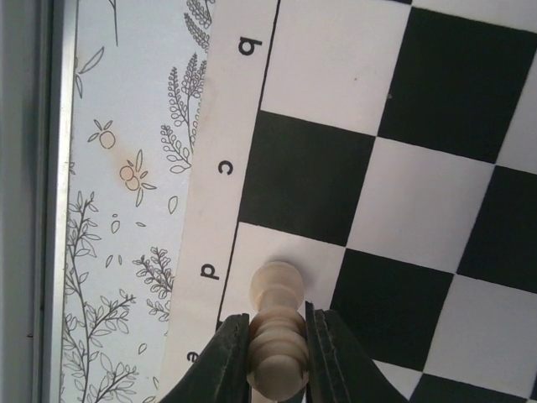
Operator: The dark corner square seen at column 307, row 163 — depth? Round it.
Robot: 11 centimetres.
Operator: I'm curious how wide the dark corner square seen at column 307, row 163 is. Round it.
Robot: 4 centimetres.
